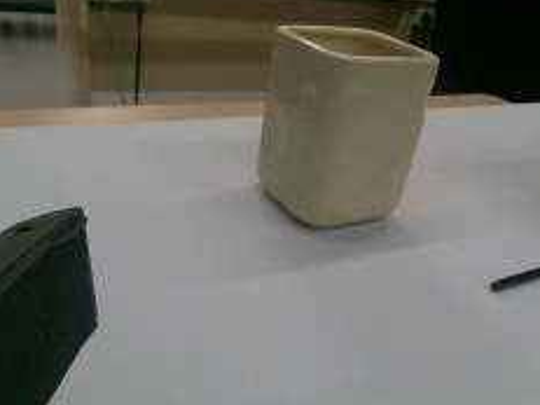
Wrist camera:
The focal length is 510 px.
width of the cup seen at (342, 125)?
4 in
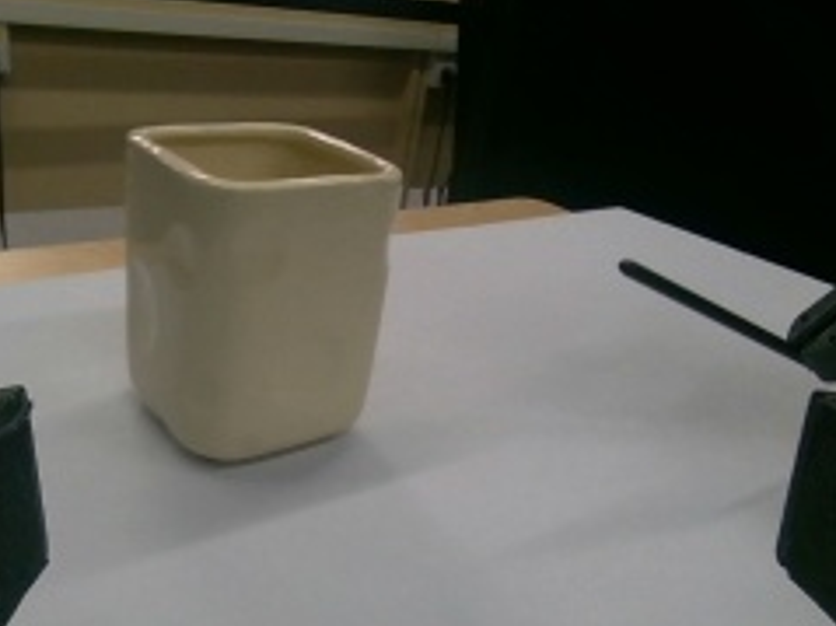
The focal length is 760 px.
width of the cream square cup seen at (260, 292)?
4 in
